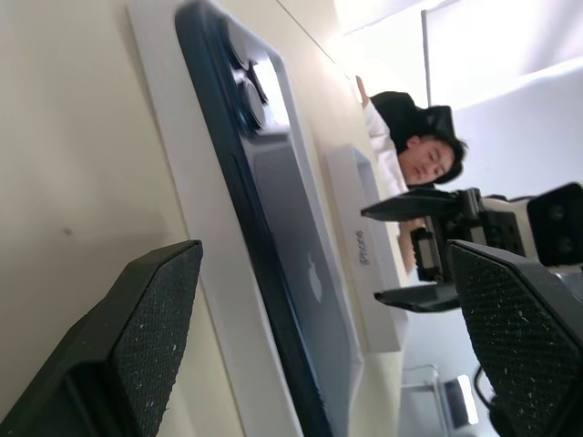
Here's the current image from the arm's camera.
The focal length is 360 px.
The distance between the camera and the lid seen at (364, 265) comes out to 13.9 inches.
The distance between the camera and the point at (367, 210) comes out to 8.2 inches.
The point at (80, 36) appears at a camera distance of 4.1 inches.
The scene depth at the person seen at (428, 154) is 41.5 inches.
